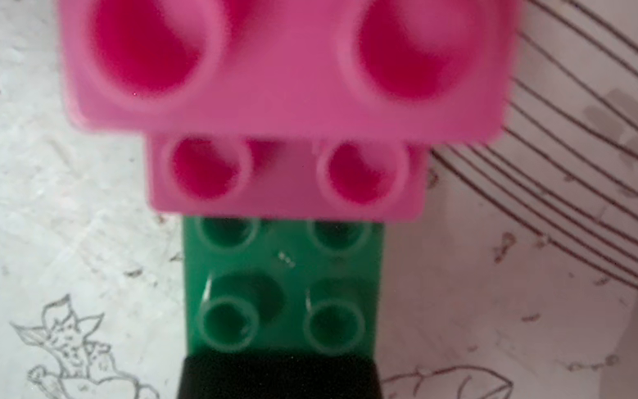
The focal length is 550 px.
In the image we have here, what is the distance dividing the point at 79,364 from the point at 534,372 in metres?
0.095

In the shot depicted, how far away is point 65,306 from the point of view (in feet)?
0.368

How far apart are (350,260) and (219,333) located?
0.023 m

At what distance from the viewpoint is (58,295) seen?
0.111m

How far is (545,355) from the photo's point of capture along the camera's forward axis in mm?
122

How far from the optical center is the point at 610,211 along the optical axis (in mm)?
110

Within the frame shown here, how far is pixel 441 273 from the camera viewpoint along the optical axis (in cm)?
11.3

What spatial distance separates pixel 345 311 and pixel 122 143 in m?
0.048

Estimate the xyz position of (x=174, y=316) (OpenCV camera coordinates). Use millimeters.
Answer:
(-30, 22, 114)

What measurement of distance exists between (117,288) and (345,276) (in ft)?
0.165

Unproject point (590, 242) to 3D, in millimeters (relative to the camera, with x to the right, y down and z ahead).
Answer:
(52, 7, 112)

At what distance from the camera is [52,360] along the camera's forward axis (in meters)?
0.117

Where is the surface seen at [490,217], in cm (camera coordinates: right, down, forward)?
(3.2, 0.2, 10.9)

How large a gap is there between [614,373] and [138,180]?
104 millimetres

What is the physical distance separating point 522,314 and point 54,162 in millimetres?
96

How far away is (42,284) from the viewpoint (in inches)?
4.33

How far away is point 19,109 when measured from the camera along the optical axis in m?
0.096

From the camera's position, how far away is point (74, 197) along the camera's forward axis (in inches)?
4.05
